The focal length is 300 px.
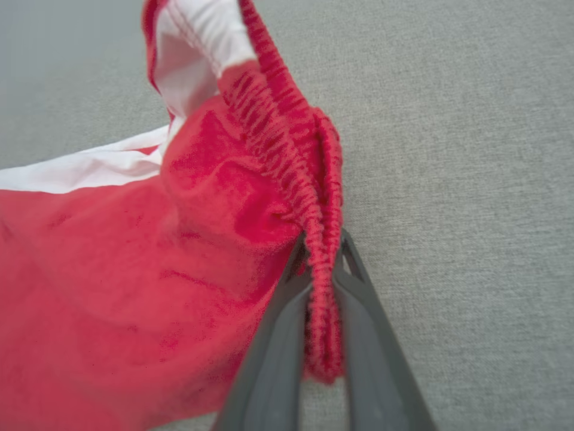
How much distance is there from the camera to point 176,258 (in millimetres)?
148

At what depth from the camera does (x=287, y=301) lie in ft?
0.24

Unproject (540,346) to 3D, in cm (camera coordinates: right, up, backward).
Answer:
(10.0, -5.2, -10.6)

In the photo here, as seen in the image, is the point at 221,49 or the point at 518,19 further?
the point at 518,19

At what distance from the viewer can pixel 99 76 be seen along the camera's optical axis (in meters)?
0.30

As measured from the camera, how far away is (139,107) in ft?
0.80

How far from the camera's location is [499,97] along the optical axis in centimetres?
15.8

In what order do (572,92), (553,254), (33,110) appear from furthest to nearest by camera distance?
(33,110) → (572,92) → (553,254)

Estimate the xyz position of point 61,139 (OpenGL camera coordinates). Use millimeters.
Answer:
(-189, 64, -258)

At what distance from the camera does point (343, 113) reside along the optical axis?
0.594 feet

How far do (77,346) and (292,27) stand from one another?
0.27 metres

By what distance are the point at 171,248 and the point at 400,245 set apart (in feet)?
0.37

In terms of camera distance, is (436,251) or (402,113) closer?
(436,251)

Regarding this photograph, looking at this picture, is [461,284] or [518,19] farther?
[518,19]

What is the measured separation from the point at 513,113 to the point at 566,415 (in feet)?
0.47

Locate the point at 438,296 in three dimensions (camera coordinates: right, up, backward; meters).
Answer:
(0.066, -0.036, -0.124)

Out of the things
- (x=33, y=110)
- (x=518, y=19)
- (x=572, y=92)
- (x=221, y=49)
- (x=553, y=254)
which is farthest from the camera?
(x=33, y=110)

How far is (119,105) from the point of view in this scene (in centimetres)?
25.6

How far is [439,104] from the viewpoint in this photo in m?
0.17

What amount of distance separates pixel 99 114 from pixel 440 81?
267mm

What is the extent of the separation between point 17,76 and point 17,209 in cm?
29.7

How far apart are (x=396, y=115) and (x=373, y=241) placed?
0.266 feet

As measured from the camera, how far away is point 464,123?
15.6cm
